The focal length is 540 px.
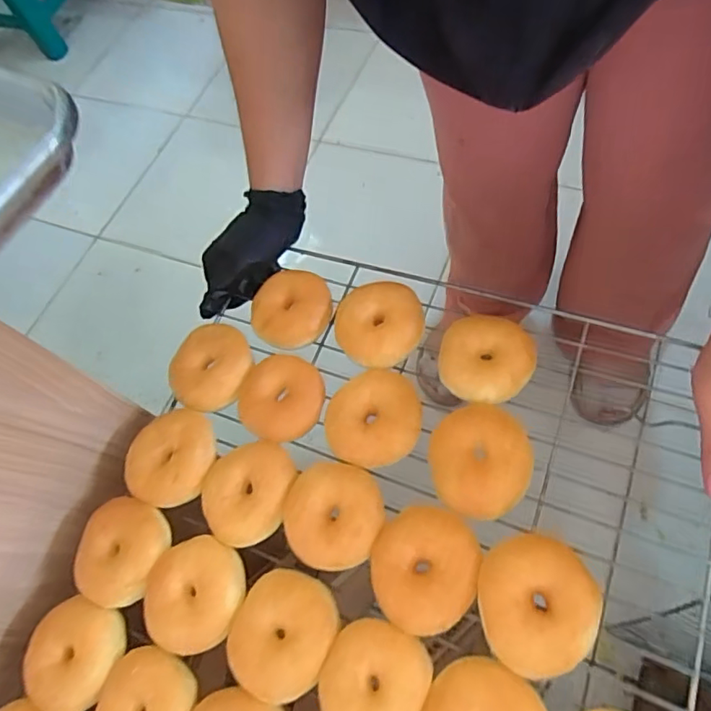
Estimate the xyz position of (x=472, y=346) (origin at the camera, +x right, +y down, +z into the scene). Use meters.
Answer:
(0.085, -0.008, 0.387)

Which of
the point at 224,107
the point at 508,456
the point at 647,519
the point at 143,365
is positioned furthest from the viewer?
the point at 224,107

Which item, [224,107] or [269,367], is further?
[224,107]

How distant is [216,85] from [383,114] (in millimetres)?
496

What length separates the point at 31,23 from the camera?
1.38 metres

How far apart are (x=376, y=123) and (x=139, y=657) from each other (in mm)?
1095

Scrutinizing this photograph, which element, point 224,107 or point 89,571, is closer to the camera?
point 89,571

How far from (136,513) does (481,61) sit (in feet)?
1.21

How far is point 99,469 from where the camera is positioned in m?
0.45

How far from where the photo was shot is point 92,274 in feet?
3.78

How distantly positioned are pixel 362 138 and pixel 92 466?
0.95 meters

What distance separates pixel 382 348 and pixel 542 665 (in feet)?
0.71

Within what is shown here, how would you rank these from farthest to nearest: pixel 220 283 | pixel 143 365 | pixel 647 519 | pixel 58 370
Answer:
pixel 143 365
pixel 647 519
pixel 220 283
pixel 58 370

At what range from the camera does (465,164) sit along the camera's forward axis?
1.803 feet

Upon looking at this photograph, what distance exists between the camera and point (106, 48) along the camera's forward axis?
1.51 metres

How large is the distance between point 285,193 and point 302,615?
31.8 centimetres

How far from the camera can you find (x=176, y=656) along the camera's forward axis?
0.37 metres

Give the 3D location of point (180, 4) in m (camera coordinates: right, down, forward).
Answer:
(-0.487, -0.984, 1.473)

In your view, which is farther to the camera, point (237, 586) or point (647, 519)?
point (647, 519)

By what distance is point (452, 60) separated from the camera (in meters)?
0.25

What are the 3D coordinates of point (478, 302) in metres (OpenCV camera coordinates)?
(0.208, -0.091, 0.893)

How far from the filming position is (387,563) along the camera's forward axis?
1.137ft

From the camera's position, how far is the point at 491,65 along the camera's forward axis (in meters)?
0.25
